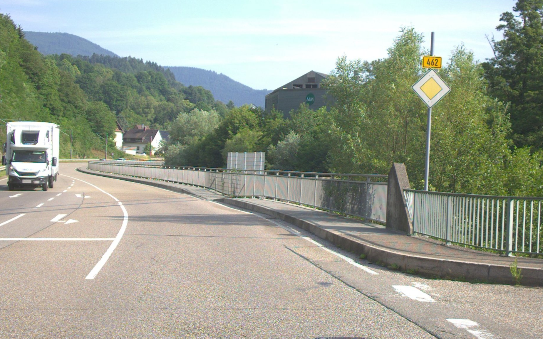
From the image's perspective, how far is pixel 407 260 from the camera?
50.0ft

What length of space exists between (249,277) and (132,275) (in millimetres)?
1712

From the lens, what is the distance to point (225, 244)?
818 inches

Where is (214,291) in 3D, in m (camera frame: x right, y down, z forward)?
(-0.71, 1.52, 12.55)

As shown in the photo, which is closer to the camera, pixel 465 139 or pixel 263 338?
pixel 263 338

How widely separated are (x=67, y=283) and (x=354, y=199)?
14.8 metres

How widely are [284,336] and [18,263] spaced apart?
26.8 ft

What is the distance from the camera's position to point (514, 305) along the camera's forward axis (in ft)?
38.4

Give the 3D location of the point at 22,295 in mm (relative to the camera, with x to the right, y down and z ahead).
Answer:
(-3019, 1521, 12200)

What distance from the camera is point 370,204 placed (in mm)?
25459

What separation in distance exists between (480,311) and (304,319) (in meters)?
2.11

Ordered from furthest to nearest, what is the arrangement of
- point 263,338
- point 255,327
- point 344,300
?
point 344,300 → point 255,327 → point 263,338

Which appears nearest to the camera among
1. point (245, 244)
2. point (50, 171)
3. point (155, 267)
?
point (155, 267)

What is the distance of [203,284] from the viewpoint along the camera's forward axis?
13.4 meters

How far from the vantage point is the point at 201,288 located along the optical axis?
42.5ft

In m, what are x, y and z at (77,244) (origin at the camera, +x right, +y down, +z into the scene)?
(-3.93, 1.50, 20.38)

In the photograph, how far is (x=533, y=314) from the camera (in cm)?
1083

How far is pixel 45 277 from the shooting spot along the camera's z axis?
14076 millimetres

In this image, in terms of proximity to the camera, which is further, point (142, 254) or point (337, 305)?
point (142, 254)

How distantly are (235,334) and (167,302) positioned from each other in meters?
2.36

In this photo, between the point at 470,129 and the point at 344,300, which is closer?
the point at 344,300

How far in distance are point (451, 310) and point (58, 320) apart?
427cm

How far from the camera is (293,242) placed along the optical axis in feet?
69.7
